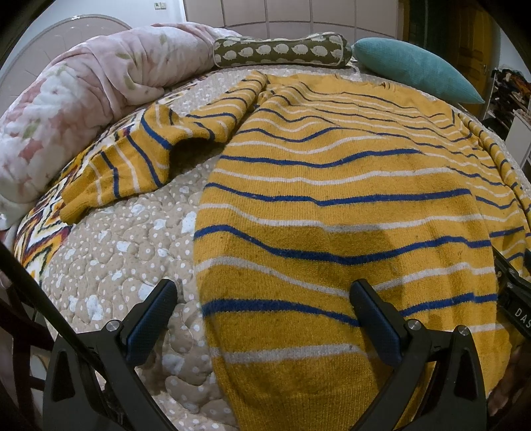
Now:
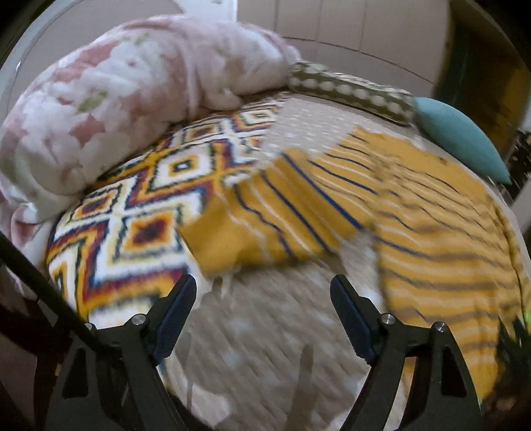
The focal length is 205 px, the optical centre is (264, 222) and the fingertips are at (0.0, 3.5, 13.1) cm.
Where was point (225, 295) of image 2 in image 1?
[71, 235]
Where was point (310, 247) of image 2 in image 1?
[140, 185]
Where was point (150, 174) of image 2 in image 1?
[76, 170]
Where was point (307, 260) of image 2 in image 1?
[135, 195]
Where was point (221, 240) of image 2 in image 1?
[80, 195]
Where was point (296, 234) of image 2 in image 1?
[137, 177]
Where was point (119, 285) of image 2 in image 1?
[36, 247]
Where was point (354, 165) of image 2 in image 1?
[225, 101]
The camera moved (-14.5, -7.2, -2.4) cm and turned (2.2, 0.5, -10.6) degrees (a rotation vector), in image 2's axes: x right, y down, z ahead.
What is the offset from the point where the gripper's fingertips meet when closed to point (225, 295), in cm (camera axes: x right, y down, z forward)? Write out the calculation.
Match in image 1: (71, 235)
Lens distortion: too large to triangulate
Depth by eye ≈ 14.7 cm
Right of the camera ≈ -2.9 cm
Down from the camera ≈ 5.5 cm
Offset = (right, down, depth) - fingertips = (-2.9, 5.5, 14.7) - (0.0, 3.5, 13.1) = (-2.9, 2.0, 1.6) cm
Is that point where the fingertips would close? no
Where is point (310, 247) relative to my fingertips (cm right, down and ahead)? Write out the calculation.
Match in image 1: (140, 185)
Lens distortion: too large to triangulate
Depth by eye ≈ 17.2 cm
Right of the camera = (x - centre x) × depth / focal length = (310 - 264) × 17.2 / 205 = 3.9 cm
Down from the camera = (y - centre y) × depth / focal length = (247 - 222) × 17.2 / 205 = 2.1 cm
Offset = (right, down, depth) - fingertips = (3.9, 2.1, 17.2) - (0.0, 3.5, 13.1) = (3.9, -1.4, 4.1) cm
Is that point where the fingertips would close? no
